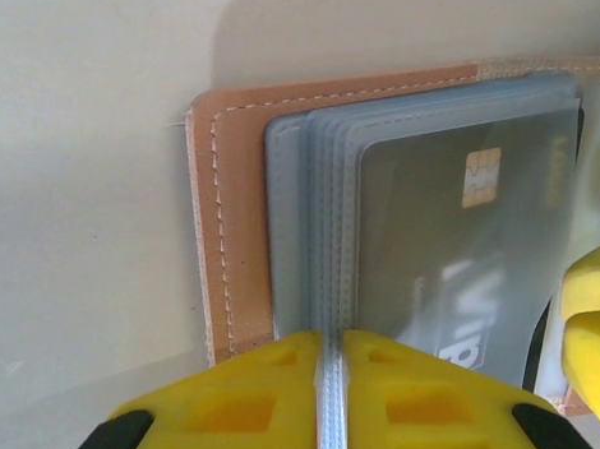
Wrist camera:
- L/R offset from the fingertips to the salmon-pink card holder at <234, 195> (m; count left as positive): 0.016
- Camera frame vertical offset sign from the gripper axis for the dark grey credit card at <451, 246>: up
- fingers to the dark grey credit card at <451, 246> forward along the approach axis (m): 0.013
